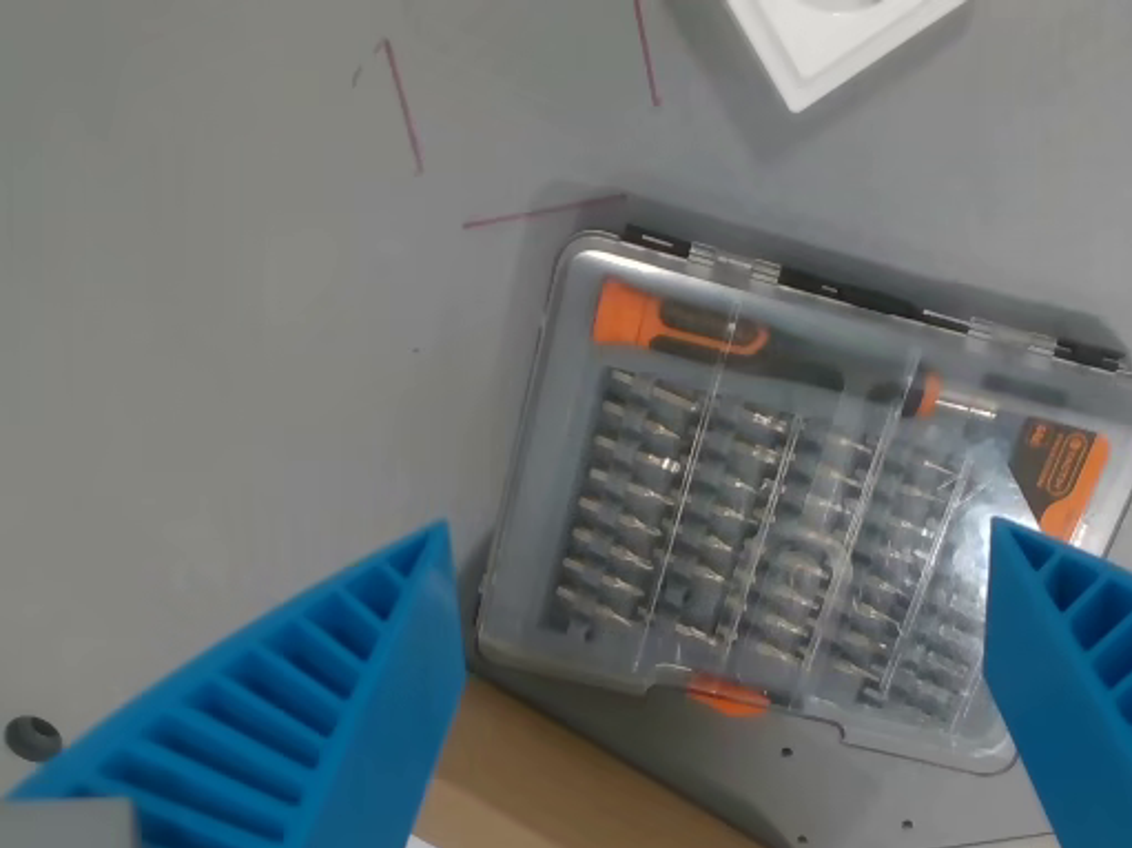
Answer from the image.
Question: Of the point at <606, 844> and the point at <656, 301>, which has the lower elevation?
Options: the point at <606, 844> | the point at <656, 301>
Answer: the point at <656, 301>

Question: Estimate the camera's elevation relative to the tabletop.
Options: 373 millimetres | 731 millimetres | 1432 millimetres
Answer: 373 millimetres

